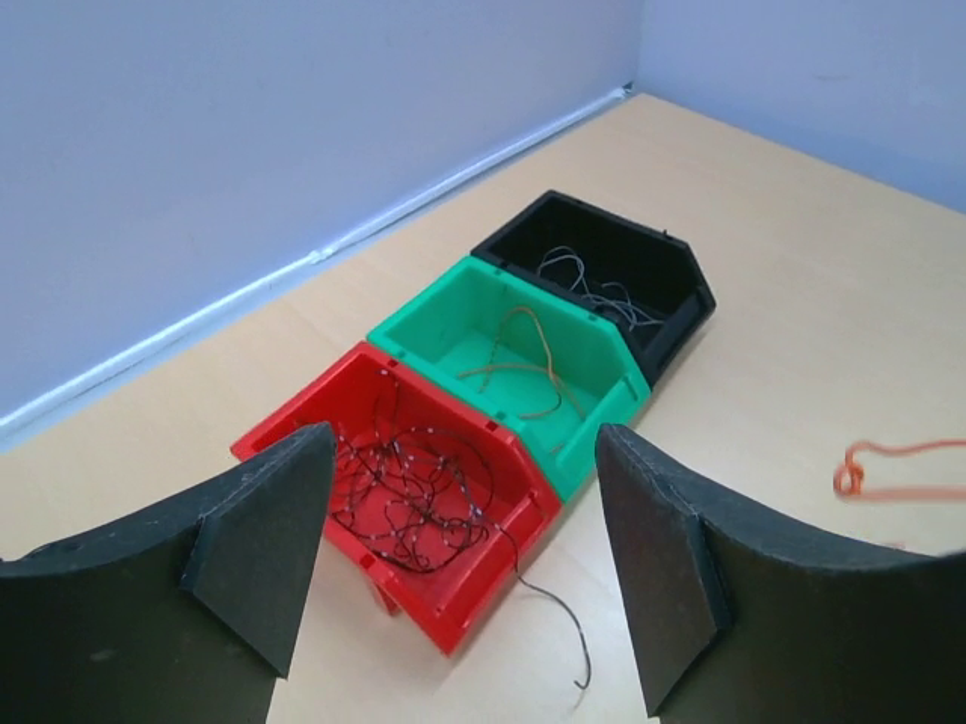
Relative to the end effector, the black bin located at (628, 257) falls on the right.
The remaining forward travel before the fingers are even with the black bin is thirty-three centimetres.
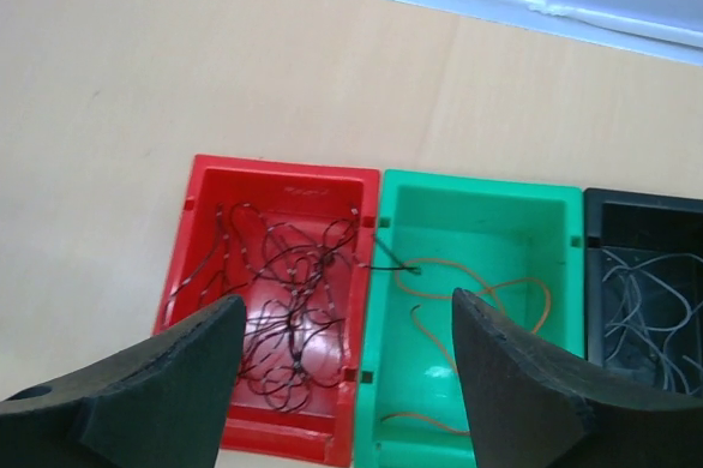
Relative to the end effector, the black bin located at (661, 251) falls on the right.
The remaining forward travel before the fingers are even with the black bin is thirteen centimetres.
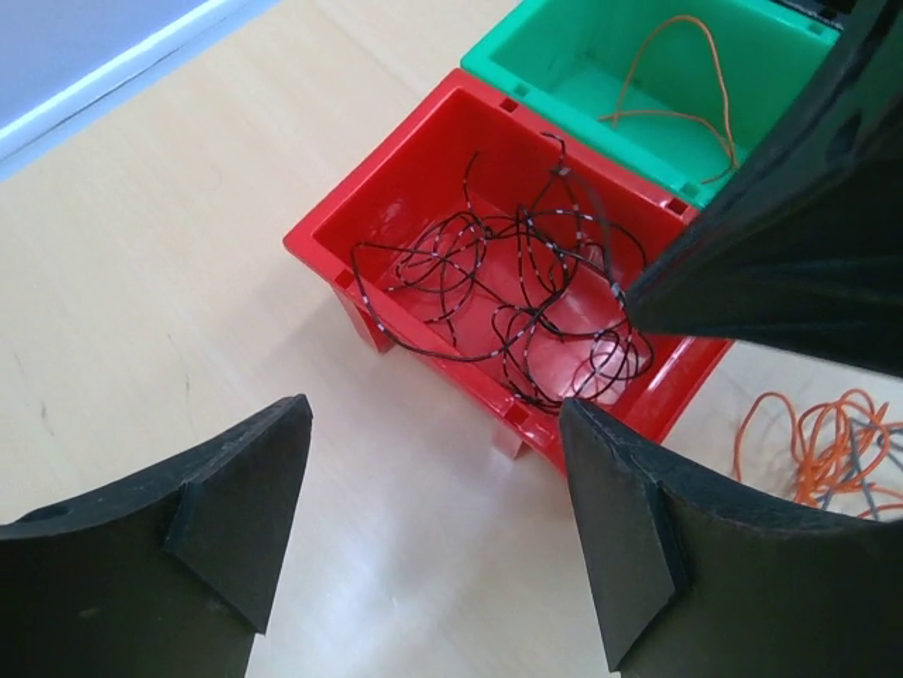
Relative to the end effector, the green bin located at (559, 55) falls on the right.
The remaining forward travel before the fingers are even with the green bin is twenty-five centimetres.
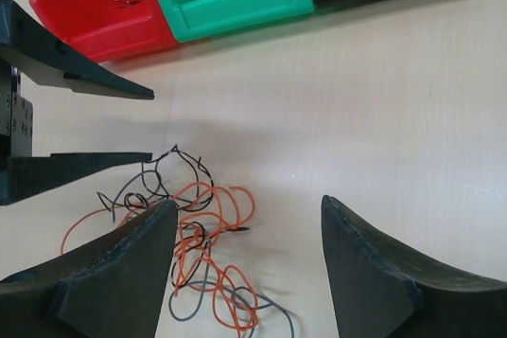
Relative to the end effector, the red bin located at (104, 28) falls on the left.
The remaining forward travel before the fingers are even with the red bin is twenty-two centimetres.
